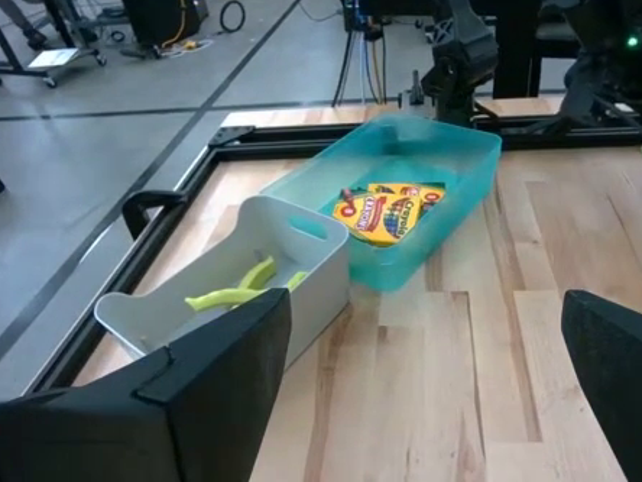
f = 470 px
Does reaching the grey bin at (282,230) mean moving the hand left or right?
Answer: Left
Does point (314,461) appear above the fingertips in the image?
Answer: No
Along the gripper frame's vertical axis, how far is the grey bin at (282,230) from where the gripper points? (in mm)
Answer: 121 mm down
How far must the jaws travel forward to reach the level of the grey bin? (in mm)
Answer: 372 mm
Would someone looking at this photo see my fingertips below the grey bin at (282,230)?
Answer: Yes
